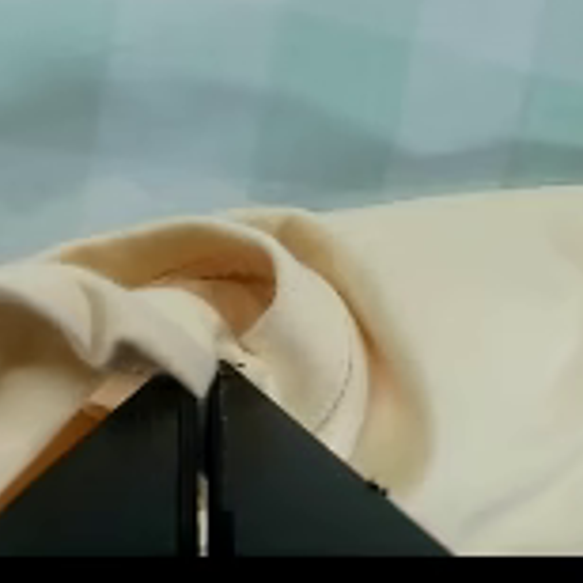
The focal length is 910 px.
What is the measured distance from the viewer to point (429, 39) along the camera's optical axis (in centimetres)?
22.7

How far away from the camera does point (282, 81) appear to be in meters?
0.209

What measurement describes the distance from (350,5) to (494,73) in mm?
49

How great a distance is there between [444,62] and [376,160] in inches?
1.22

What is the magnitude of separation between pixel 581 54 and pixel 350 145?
0.078m

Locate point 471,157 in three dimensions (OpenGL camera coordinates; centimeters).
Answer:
(4.7, 3.5, -24.3)

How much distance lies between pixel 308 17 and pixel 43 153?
0.228 ft

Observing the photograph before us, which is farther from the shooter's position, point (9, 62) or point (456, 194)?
point (456, 194)

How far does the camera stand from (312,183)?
0.220 metres

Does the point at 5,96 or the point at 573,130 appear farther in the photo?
the point at 573,130

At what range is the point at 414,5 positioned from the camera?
8.74 inches

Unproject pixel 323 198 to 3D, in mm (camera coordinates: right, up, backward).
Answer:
(8, 23, -222)

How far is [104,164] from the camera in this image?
19.1cm

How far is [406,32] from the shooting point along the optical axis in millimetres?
223

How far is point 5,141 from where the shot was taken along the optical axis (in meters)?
0.180

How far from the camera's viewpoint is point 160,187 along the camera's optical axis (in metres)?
0.199

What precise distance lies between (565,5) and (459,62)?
0.038 meters

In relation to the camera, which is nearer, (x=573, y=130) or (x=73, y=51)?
(x=73, y=51)

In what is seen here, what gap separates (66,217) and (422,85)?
9.6cm

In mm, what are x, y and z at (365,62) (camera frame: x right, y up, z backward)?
(18, 55, -219)

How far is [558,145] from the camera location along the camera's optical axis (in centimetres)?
25.8
